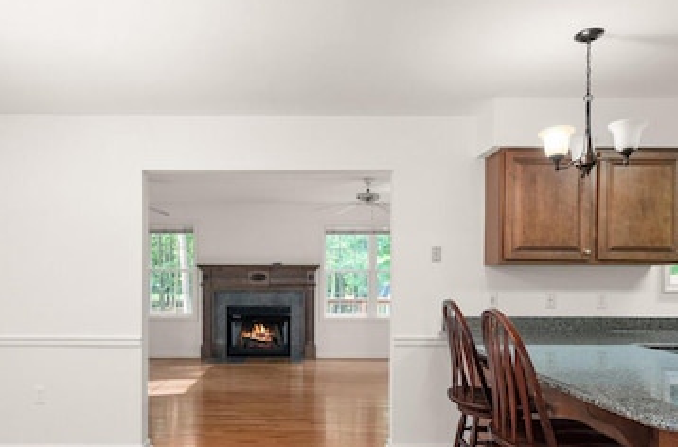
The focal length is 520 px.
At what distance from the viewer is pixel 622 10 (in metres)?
2.47

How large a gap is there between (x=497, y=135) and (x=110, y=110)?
2.58 m

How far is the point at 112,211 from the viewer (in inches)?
140

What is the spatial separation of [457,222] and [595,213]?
2.81 feet

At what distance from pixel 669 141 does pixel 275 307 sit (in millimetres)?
5532

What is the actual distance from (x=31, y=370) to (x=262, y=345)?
182 inches

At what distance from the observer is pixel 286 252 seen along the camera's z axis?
7988 millimetres

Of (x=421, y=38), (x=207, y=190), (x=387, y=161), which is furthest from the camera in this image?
(x=207, y=190)

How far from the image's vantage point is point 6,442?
326 cm

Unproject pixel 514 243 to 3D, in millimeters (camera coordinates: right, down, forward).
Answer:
(1120, 151, 3497)

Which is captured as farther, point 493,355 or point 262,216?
point 262,216

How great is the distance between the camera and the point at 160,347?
770 centimetres

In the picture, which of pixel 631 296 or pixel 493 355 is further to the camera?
pixel 631 296

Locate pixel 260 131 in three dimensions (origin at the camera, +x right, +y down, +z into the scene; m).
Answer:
(-0.57, -0.63, 3.72)

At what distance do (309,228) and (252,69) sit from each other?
205 inches

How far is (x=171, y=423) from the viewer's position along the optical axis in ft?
13.6

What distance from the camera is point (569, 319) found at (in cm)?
376

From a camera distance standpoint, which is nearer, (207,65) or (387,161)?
(207,65)

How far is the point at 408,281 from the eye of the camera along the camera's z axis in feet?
12.2

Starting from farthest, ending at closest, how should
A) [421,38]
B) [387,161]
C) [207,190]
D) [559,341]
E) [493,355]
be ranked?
1. [207,190]
2. [387,161]
3. [559,341]
4. [421,38]
5. [493,355]

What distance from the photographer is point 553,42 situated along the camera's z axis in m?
2.76

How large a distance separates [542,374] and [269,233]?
627 centimetres

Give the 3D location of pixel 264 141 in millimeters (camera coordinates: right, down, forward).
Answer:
(-543, -560, 3720)
